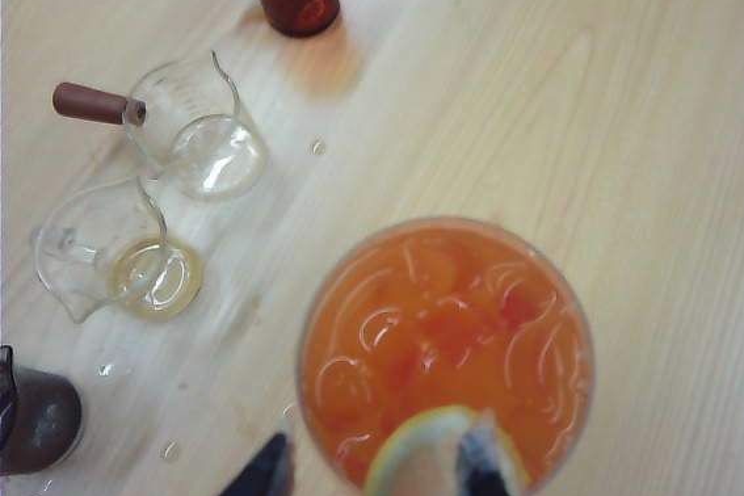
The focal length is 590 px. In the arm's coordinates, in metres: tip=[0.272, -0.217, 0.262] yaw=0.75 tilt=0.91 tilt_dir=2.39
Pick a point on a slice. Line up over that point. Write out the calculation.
Slice: at (400, 480)
Where the gripper would land: (381, 459)
Gap right in the picture ≈ 0.003 m
Gap up in the picture ≈ -0.003 m
Picture right, in the arm's axes = (cos(yaw), sin(yaw)) = (cos(0.75), sin(0.75)) = (0.732, 0.682)
Picture up, in the arm's axes = (-sin(yaw), cos(yaw)) = (-0.682, 0.732)
Move = gap right × picture right + gap up × picture up = 0.003 × (0.732, 0.682) + (-0.003) × (-0.682, 0.732) = (0.004, 0.000) m
Goal = tip + move = (0.272, -0.217) + (0.004, 0.000) = (0.276, -0.217) m
Distance to move = √(0.004² + 0.000²) = 0.004 m
Already lined up (within 0.02 m)? 0.004 < 0.02, so yes
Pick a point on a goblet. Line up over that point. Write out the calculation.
Goblet: at (448, 335)
Where the gripper would land: (381, 459)
Gap right in the picture ≈ 0.009 m
Gap up in the picture ≈ 0.030 m
Picture right, in the arm's axes = (cos(yaw), sin(yaw)) = (cos(0.75), sin(0.75)) = (0.732, 0.682)
Picture up, in the arm's axes = (-sin(yaw), cos(yaw)) = (-0.682, 0.732)
Move = gap right × picture right + gap up × picture up = 0.009 × (0.732, 0.682) + 0.030 × (-0.682, 0.732) = (-0.014, 0.028) m
Goal = tip + move = (0.272, -0.217) + (-0.014, 0.028) = (0.258, -0.189) m
Distance to move = √((-0.014)² + 0.028²) = 0.031 m
Already lined up (within 0.02 m)? 0.031 ≥ 0.02, so no
